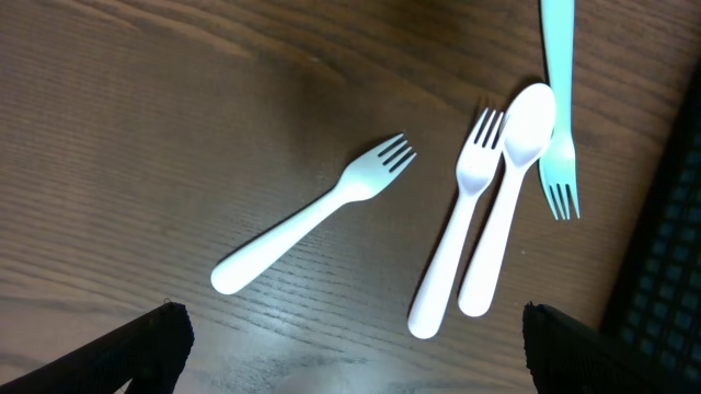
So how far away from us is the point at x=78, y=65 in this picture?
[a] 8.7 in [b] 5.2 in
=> [a] 8.7 in
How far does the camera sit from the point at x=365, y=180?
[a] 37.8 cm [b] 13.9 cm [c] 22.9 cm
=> [c] 22.9 cm
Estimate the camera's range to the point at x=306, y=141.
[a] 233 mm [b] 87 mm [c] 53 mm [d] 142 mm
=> [a] 233 mm
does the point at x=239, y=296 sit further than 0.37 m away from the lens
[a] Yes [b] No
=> [b] No
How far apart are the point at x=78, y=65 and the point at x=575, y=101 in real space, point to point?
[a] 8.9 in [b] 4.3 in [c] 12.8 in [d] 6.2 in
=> [c] 12.8 in
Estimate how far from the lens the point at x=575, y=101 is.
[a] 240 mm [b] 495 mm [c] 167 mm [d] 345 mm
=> [a] 240 mm
